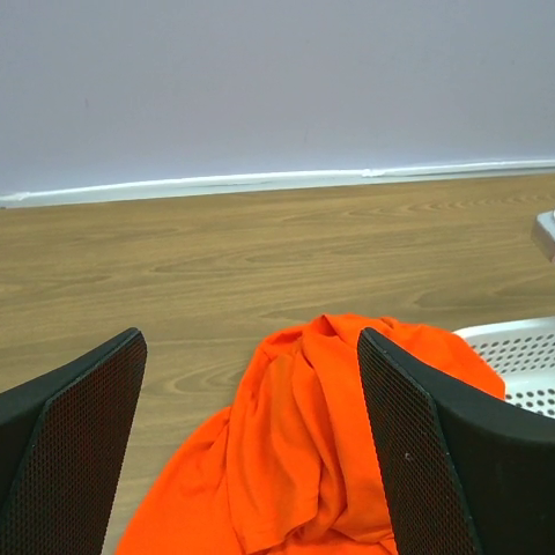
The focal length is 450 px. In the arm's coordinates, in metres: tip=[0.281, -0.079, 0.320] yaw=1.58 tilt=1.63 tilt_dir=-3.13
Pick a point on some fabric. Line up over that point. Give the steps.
Fabric: at (276, 476)
Where the gripper would land: (248, 543)
Error right in the picture ≈ 0.022 m
Error up in the picture ≈ 0.045 m
Picture right, in the arm's axes = (cos(yaw), sin(yaw)) = (cos(1.58), sin(1.58)) = (-0.009, 1.000)
Picture up, in the arm's axes = (-sin(yaw), cos(yaw)) = (-1.000, -0.009)
Move = error right × picture right + error up × picture up = 0.022 × (-0.009, 1.000) + 0.045 × (-1.000, -0.009) = (-0.045, 0.022) m
New position = tip + move = (0.281, -0.079) + (-0.045, 0.022) = (0.236, -0.057) m
Distance to move = √((-0.045)² + 0.022²) = 0.050 m
Already lined up (within 0.02 m)? 0.050 ≥ 0.02, so no
